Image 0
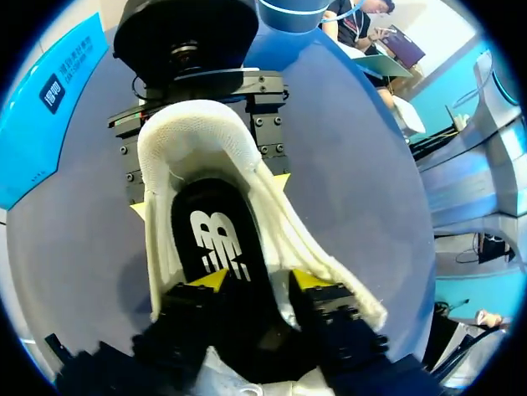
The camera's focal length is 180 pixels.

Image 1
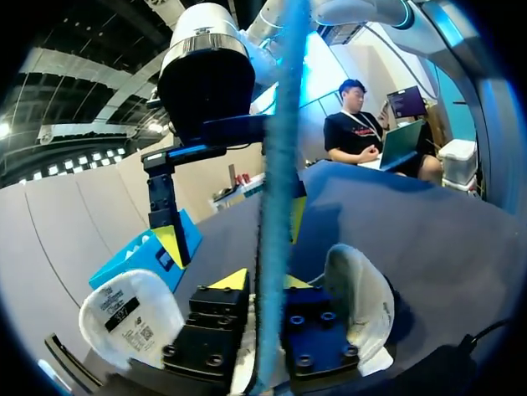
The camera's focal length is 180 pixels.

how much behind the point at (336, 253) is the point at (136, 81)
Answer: 355.1 cm
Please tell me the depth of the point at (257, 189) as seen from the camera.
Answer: 174.7 cm
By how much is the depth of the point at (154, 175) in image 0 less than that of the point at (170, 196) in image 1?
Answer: 6.4 cm
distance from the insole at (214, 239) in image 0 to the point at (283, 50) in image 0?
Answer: 36.1 cm
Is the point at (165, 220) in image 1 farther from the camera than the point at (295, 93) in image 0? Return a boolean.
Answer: false
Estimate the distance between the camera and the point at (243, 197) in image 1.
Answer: 180.9 cm
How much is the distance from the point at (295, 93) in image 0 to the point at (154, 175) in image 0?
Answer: 23.7 cm
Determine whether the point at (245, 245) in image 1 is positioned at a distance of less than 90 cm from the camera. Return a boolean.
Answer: true
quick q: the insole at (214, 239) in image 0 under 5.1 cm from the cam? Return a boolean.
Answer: false
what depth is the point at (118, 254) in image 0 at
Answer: 12.5 cm
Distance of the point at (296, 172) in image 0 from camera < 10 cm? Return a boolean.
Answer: false
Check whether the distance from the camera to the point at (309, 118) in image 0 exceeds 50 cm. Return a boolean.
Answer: false
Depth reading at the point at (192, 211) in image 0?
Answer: 10.5 cm
